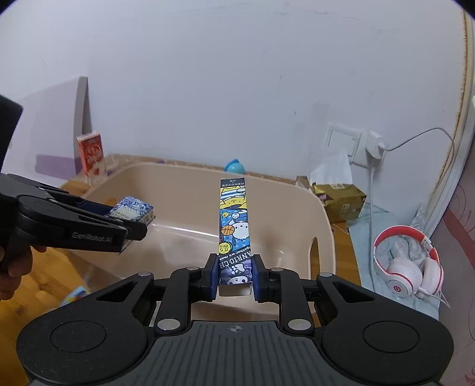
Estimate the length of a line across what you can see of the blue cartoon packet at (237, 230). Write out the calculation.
Physical size ≈ 2.0 cm
Edge pixels: (219, 231), (249, 230)
Size in the image = sqrt((249 - 219)^2 + (231 - 230)^2) = 30 px
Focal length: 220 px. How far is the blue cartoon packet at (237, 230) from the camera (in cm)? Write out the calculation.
Distance = focal length * physical size / size in the image = 220 * 2.0 / 30 = 14.7 cm
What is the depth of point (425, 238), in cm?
38.0
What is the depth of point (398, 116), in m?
0.407
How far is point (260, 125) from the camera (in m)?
0.523
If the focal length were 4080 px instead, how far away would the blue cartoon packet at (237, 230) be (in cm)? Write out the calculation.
Distance = focal length * physical size / size in the image = 4080 * 2.0 / 30 = 272.0 cm
